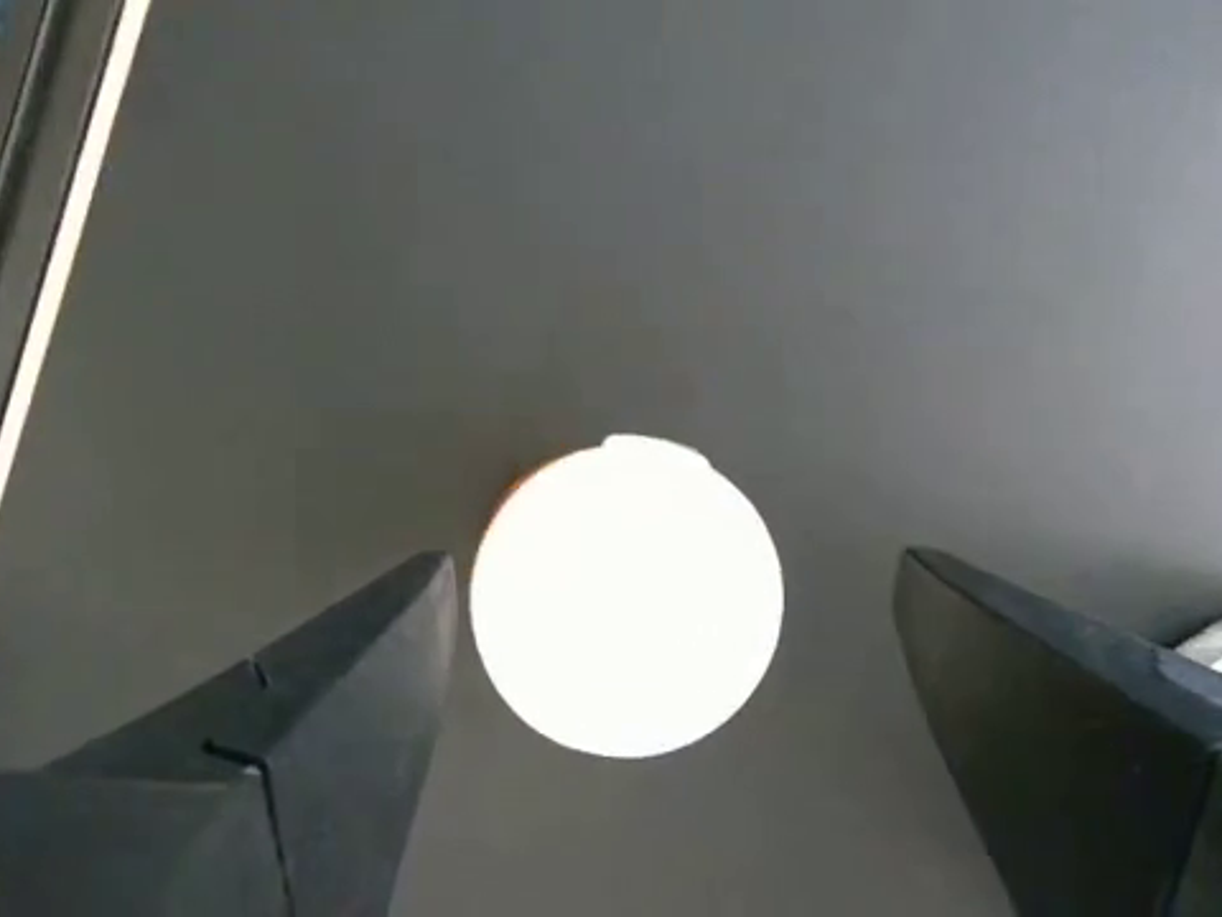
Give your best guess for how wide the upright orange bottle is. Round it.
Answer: 4 cm.
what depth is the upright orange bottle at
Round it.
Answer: 12 cm.
